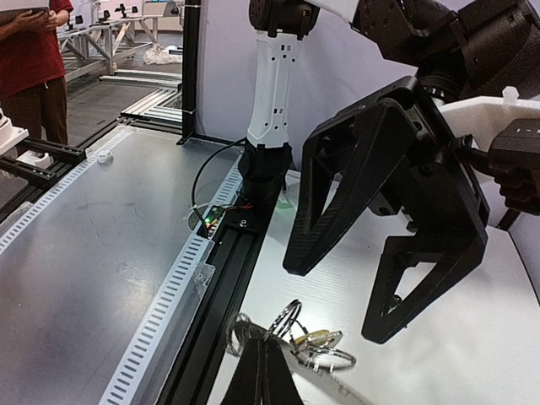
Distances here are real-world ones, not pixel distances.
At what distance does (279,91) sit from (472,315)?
0.543 m

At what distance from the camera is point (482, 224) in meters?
0.121

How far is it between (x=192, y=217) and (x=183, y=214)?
20 millimetres

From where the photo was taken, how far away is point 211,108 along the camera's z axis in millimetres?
734

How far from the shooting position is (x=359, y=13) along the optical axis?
19.4 centimetres

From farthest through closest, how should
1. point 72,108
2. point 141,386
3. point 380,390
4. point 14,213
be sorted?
1. point 72,108
2. point 14,213
3. point 380,390
4. point 141,386

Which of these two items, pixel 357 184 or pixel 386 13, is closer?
pixel 357 184

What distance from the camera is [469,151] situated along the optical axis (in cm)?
11.5

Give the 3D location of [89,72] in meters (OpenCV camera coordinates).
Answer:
(-2.456, -1.850, 3.292)

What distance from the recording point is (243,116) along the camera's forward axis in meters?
0.728

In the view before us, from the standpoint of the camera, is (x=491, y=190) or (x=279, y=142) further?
(x=491, y=190)

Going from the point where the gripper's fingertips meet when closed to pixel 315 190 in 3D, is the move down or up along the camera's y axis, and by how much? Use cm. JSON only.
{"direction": "up", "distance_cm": 5.8}

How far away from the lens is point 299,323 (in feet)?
1.290

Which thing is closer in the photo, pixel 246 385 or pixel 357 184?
pixel 246 385

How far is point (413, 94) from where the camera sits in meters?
0.110

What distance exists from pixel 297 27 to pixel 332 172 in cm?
32.6

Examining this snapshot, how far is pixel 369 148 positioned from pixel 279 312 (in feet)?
1.177

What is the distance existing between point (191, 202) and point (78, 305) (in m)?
0.301

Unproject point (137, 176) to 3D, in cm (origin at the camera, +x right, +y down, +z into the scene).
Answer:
(-28.5, -6.0, 61.8)

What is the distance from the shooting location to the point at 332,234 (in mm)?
114

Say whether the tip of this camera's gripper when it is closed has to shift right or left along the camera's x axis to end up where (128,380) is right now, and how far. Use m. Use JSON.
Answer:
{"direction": "left", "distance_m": 0.173}

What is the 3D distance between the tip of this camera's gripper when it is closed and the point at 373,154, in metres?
0.083

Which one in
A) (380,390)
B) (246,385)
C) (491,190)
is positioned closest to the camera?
(246,385)

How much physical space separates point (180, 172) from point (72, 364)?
1.535 ft

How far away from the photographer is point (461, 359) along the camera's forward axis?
359 mm

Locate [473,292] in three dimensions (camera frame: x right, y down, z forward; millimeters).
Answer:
(442, 187, 473)

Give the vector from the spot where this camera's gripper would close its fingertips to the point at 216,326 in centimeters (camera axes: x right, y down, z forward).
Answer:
(-6.6, 12.3, 28.8)
